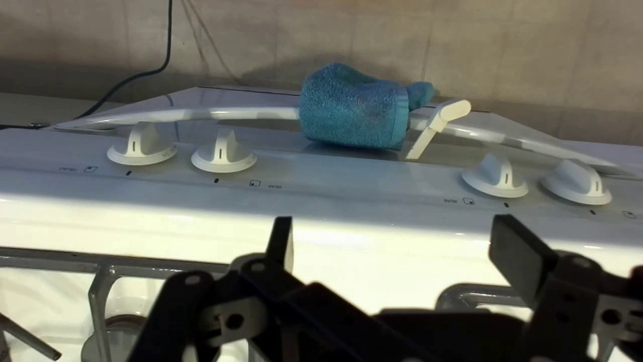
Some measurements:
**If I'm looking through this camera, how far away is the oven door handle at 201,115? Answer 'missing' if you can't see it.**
416mm

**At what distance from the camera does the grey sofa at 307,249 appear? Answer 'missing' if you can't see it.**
missing

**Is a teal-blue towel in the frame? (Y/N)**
Y

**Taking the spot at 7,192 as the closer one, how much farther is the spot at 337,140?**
123mm

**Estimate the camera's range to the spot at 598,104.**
1140mm

